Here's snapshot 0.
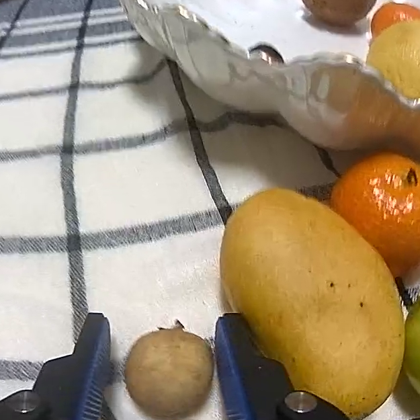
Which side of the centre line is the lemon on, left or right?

Right.

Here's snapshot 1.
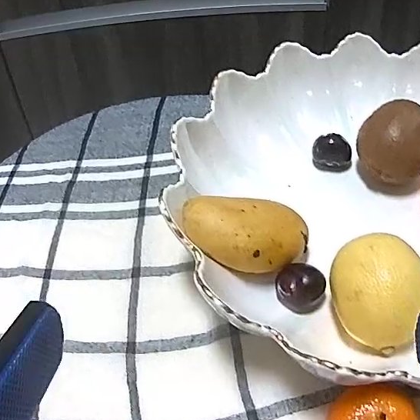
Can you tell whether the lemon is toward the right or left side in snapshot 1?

Right.

